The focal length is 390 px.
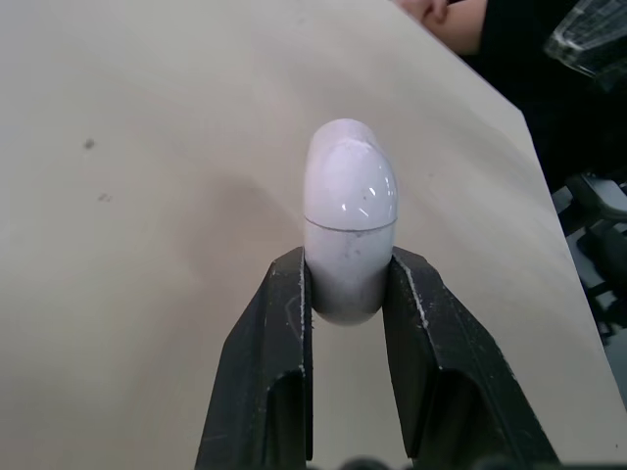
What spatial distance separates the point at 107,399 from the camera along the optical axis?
81 millimetres

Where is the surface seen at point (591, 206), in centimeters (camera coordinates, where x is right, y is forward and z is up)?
(61.8, 85.4, 6.6)

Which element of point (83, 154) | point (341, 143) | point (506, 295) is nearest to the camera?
point (341, 143)

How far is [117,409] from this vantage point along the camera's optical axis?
0.081m

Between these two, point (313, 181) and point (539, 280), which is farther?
point (539, 280)

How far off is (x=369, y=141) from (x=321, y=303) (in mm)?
38

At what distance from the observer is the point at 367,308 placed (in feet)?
0.276

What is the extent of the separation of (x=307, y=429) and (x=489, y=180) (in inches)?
10.77

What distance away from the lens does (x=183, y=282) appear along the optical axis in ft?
0.348

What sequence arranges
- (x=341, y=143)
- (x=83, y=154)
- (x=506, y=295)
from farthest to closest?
(x=506, y=295), (x=83, y=154), (x=341, y=143)

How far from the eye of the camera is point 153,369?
8.8cm

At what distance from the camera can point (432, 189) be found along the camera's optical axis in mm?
228

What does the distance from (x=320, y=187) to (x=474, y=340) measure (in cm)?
3.9

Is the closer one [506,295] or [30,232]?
[30,232]

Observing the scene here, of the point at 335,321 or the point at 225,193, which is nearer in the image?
the point at 335,321

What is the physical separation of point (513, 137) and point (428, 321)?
1.339 feet

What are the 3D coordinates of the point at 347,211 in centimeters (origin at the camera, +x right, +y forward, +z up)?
(0.6, 7.4, 0.5)

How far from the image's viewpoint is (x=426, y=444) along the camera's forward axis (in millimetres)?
67

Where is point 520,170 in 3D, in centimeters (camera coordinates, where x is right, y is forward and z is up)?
(18.7, 34.8, 5.9)

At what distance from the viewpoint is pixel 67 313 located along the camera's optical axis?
0.088 meters

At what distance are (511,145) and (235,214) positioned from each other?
34.8cm

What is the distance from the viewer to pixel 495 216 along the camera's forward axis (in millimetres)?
256
